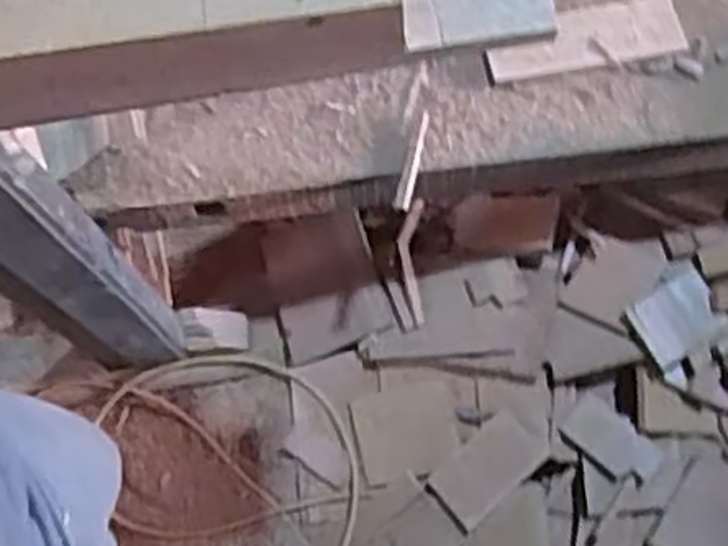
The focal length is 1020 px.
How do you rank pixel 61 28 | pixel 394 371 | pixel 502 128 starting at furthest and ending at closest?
pixel 394 371 > pixel 502 128 > pixel 61 28

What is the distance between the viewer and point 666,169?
1.062 m

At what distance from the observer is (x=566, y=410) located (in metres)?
1.204

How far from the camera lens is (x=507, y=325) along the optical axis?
1.211 meters

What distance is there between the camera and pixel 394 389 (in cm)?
125.4

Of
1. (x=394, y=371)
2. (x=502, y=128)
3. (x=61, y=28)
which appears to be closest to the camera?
(x=61, y=28)

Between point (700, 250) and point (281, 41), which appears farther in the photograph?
point (700, 250)

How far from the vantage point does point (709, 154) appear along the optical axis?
1.040 metres

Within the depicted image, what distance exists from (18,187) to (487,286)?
62.1 centimetres

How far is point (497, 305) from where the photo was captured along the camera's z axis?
4.005 ft

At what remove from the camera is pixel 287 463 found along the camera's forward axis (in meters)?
1.285

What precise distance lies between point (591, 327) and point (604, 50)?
1.065ft

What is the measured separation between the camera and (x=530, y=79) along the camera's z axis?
1051 mm

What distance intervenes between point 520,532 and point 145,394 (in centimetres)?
49.5

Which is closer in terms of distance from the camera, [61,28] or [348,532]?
[61,28]

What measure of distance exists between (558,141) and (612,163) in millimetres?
62

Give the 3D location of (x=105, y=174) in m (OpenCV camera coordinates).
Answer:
(-0.260, -0.100, 1.058)

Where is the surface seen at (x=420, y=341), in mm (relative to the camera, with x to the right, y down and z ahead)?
(69, 84, 1243)

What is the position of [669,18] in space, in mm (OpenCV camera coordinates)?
(329, -274, 1071)

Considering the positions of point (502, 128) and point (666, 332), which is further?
point (666, 332)

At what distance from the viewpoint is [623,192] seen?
3.999 ft

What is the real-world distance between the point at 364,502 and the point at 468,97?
1.692 ft

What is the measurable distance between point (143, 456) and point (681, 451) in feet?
2.153
